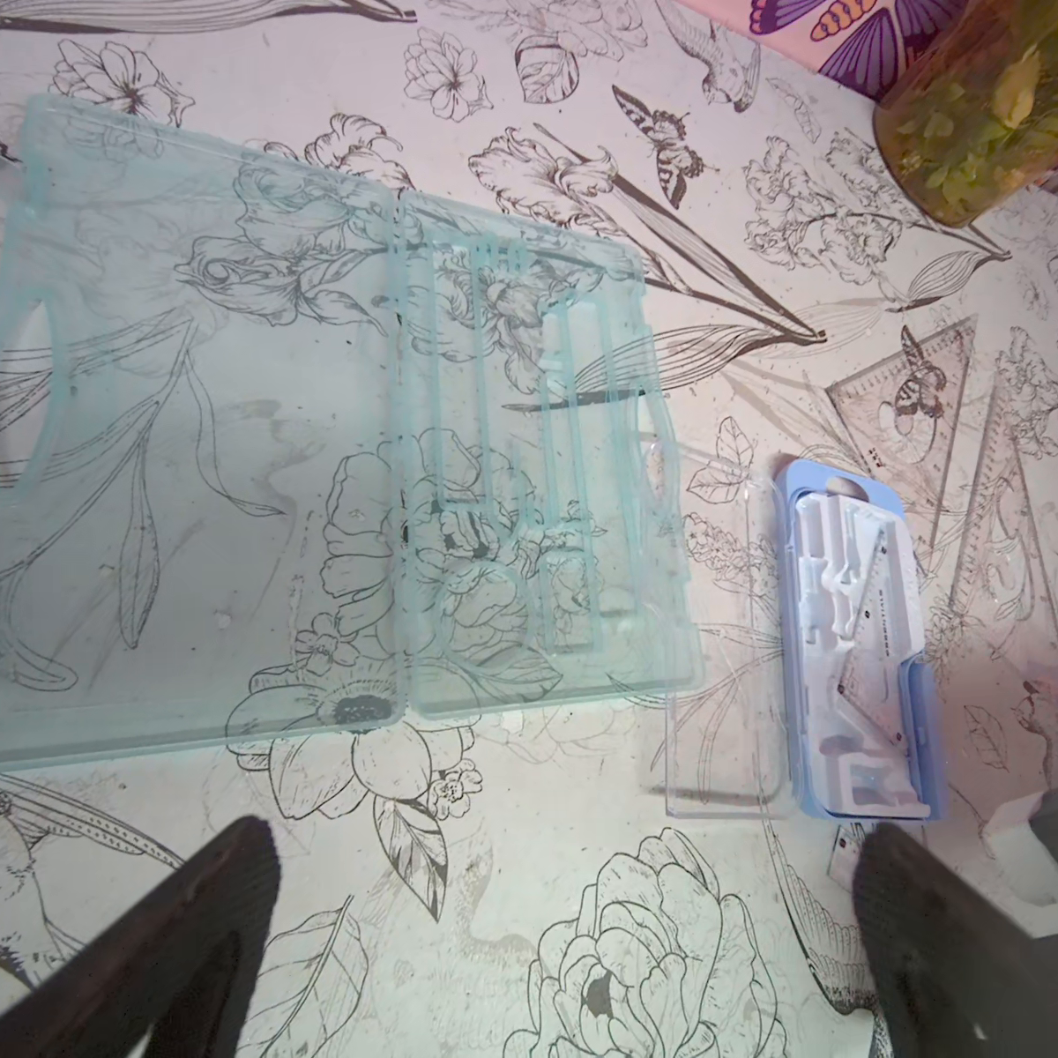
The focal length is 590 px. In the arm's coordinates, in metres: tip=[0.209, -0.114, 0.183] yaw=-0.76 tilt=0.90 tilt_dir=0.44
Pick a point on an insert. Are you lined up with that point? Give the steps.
Insert: at (873, 596)
Going straight down, the gripper lands at: (394, 792)
Offset right in the image ≈ 0.286 m
Offset up in the image ≈ 0.100 m
Image right, in the arm's axes = (cos(yaw), sin(yaw)) = (cos(-0.76), sin(-0.76)) = (0.725, -0.689)
Image up, in the arm's axes = (-sin(yaw), cos(yaw)) = (0.689, 0.725)
Move = offset right * image right + offset up * image up = 0.286 * (0.725, -0.689) + 0.100 * (0.689, 0.725) = (0.276, -0.125) m
Goal = tip + move = (0.209, -0.114) + (0.276, -0.125) = (0.485, -0.239) m
Distance to move = sqrt(0.276^2 + (-0.125)^2) = 0.303 m
Lined up (within 0.02 m)? 0.303 >= 0.02, so no
